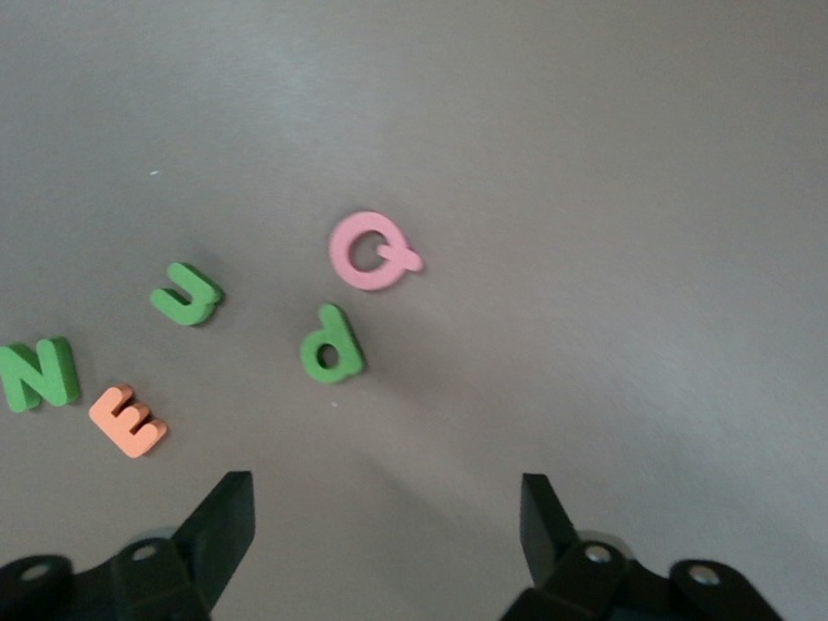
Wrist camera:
Hey, is the pink letter near [401, 259] within 20cm of your fingertips right now?
yes
How far are the pincers' tips from the green letter near [334, 335] in centimetres?
My estimate: 8cm.
